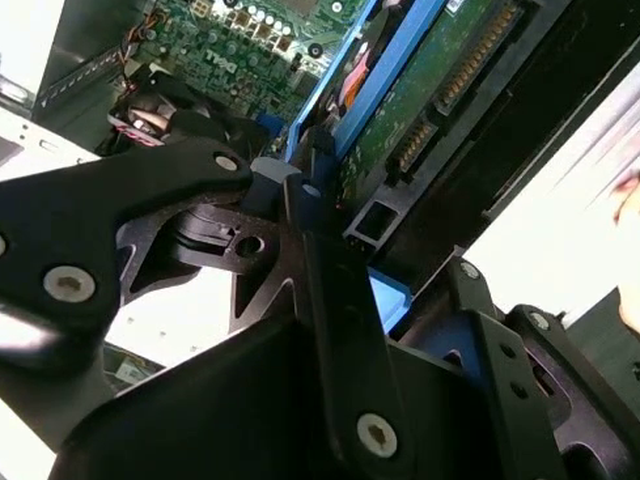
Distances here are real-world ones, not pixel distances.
pixel [465, 17]–pixel [351, 359] distance - 3 in
pixel [92, 276] depth estimate - 3 in
pixel [49, 331] or pixel [619, 348] in front - pixel [49, 331]
pixel [529, 88] range from camera - 4 in
estimated depth of pixel [351, 359] - 3 in
